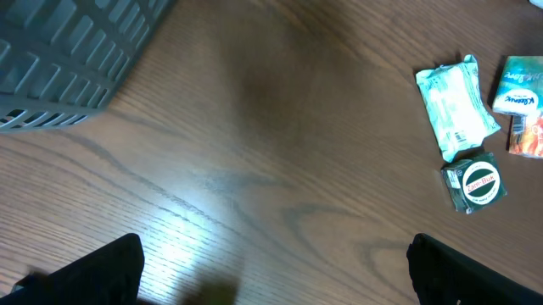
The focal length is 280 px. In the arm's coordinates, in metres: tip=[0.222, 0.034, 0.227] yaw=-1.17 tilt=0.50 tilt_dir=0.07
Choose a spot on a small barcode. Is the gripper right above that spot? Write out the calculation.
Small barcode: pixel (519, 121)
Going straight down, the gripper lands at: (237, 183)
Offset right in the image ≈ 0.377 m
Offset up in the image ≈ 0.083 m
Image right, in the arm's axes = (cos(yaw), sin(yaw)) = (cos(-1.17), sin(-1.17)) = (0.390, -0.921)
Image up, in the arm's axes = (-sin(yaw), cos(yaw)) = (0.921, 0.390)
Move = offset right × image right + offset up × image up = 0.377 × (0.390, -0.921) + 0.083 × (0.921, 0.390) = (0.223, -0.315) m
Target = tip + move = (0.222, 0.034) + (0.223, -0.315) = (0.445, -0.281) m
Distance to move = √(0.223² + (-0.315)²) = 0.386 m
Lined up (within 0.02 m)? 0.386 ≥ 0.02, so no
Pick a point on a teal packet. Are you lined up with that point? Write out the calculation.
Teal packet: pixel (519, 94)
Going straight down, the gripper lands at: (237, 183)
Offset right in the image ≈ 0.354 m
Offset up in the image ≈ 0.116 m
Image right, in the arm's axes = (cos(yaw), sin(yaw)) = (cos(-1.17), sin(-1.17)) = (0.390, -0.921)
Image up, in the arm's axes = (-sin(yaw), cos(yaw)) = (0.921, 0.390)
Move = offset right × image right + offset up × image up = 0.354 × (0.390, -0.921) + 0.116 × (0.921, 0.390) = (0.245, -0.281) m
Target = tip + move = (0.222, 0.034) + (0.245, -0.281) = (0.467, -0.247) m
Distance to move = √(0.245² + (-0.281)²) = 0.373 m
Lined up (within 0.02 m)? 0.373 ≥ 0.02, so no
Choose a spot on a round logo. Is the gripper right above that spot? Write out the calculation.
Round logo: pixel (481, 176)
Going straight down, the gripper lands at: (237, 183)
Offset right in the image ≈ 0.312 m
Offset up in the image ≈ 0.009 m
Image right, in the arm's axes = (cos(yaw), sin(yaw)) = (cos(-1.17), sin(-1.17)) = (0.390, -0.921)
Image up, in the arm's axes = (-sin(yaw), cos(yaw)) = (0.921, 0.390)
Move = offset right × image right + offset up × image up = 0.312 × (0.390, -0.921) + 0.009 × (0.921, 0.390) = (0.130, -0.284) m
Target = tip + move = (0.222, 0.034) + (0.130, -0.284) = (0.352, -0.250) m
Distance to move = √(0.130² + (-0.284)²) = 0.312 m
Lined up (within 0.02 m)? 0.312 ≥ 0.02, so no
